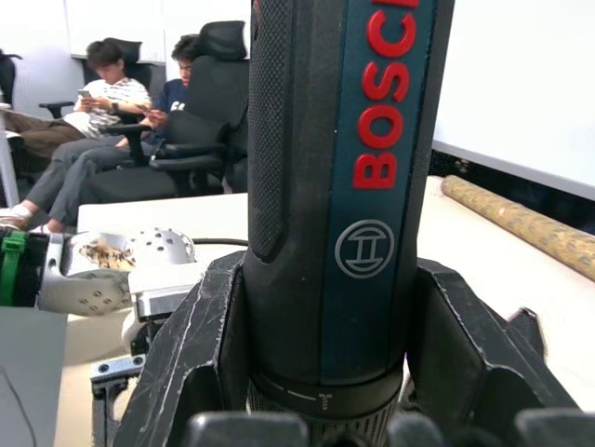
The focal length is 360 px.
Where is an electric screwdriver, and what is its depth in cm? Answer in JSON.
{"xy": [346, 74], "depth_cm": 5.7}
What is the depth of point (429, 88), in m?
0.06
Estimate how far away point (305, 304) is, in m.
0.07
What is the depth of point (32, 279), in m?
0.27
